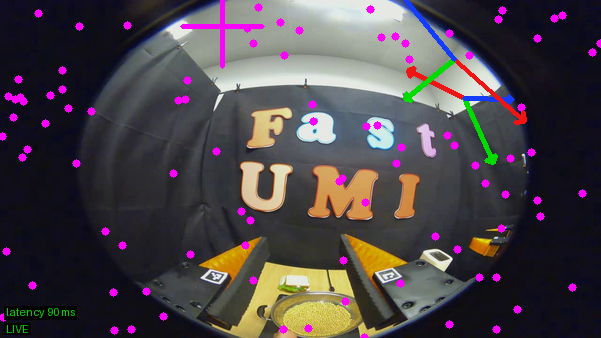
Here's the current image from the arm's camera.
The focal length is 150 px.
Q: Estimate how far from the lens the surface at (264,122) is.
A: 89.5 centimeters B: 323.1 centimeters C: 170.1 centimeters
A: A
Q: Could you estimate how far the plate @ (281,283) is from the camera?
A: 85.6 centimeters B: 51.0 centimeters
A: B
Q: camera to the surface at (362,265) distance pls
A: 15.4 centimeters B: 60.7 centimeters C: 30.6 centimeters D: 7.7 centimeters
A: D
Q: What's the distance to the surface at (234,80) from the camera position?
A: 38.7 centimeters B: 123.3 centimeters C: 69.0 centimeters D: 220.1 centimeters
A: B
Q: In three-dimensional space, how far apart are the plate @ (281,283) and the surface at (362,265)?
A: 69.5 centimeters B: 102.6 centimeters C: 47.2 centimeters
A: A
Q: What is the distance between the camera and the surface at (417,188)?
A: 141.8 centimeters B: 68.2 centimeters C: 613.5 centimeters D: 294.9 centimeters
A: B
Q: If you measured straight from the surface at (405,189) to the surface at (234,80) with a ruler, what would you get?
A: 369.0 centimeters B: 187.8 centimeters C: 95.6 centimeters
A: B
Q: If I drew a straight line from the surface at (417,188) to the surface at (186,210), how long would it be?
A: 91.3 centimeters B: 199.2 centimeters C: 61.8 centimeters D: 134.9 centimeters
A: D
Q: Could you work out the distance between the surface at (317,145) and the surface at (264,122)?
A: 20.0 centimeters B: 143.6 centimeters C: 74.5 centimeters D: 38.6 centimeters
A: D
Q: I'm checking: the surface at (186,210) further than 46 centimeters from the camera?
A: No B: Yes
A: B
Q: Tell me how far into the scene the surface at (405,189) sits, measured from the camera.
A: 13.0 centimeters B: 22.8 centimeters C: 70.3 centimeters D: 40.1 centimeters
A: C
